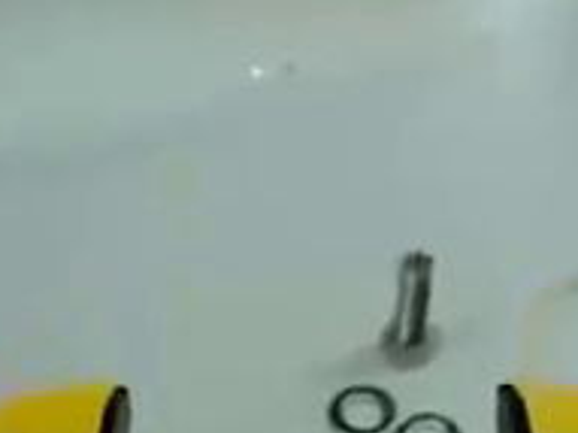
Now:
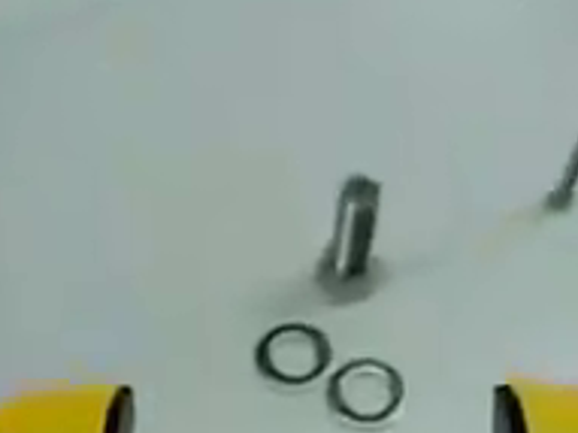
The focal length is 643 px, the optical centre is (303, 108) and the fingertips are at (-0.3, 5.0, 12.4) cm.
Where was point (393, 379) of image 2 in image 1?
[451, 430]
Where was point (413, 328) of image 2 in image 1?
[467, 386]
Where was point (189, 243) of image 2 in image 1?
[264, 321]
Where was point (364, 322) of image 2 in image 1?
[425, 383]
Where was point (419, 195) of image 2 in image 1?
[467, 276]
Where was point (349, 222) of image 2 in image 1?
[409, 292]
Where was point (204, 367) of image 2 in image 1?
[277, 424]
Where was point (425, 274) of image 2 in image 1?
[477, 341]
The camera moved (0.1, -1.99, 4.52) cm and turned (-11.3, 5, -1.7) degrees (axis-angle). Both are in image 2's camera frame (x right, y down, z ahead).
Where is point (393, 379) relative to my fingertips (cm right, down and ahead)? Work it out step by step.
Same point in image 1: (451, 430)
Lens distortion: too large to triangulate
Depth by eye ≈ 27.2 cm
Right of the camera ≈ 4.1 cm
Down from the camera ≈ 12.3 cm
From the fingertips = (right, down, depth) - fingertips = (4.1, 12.3, 27.2) - (-0.3, 5.0, 12.4) = (4.4, 7.3, 14.8) cm
Would closing now pinch that exact spot? no
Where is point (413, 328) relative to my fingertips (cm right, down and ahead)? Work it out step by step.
Same point in image 1: (467, 386)
Lens distortion: too large to triangulate
Depth by eye ≈ 29.4 cm
Right of the camera ≈ 5.3 cm
Down from the camera ≈ 10.6 cm
From the fingertips = (right, down, depth) - fingertips = (5.3, 10.6, 29.4) - (-0.3, 5.0, 12.4) = (5.6, 5.6, 17.0) cm
Would closing now pinch that exact spot? no
